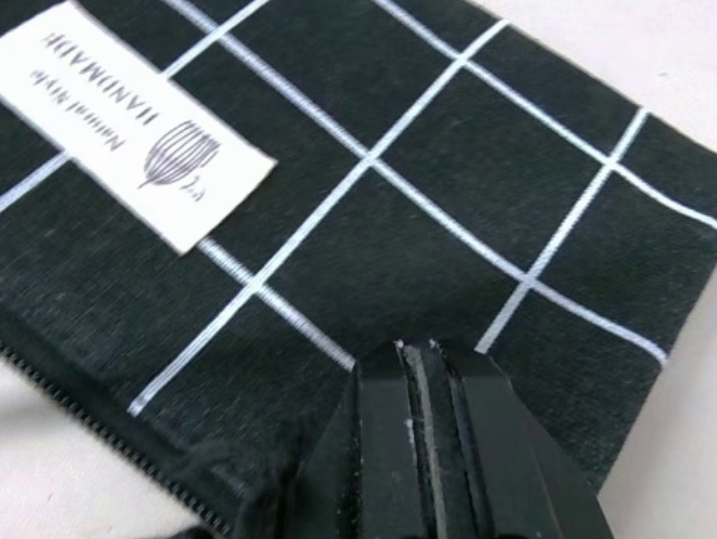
Along the camera's viewing axis, the point at (627, 55) is 17 cm out.
Measured from the camera, the point at (113, 73) is 12 cm away.
The point at (435, 103) sits 13 cm from the camera.
For the point at (187, 502) versus the point at (165, 18), closer to the camera is the point at (187, 502).
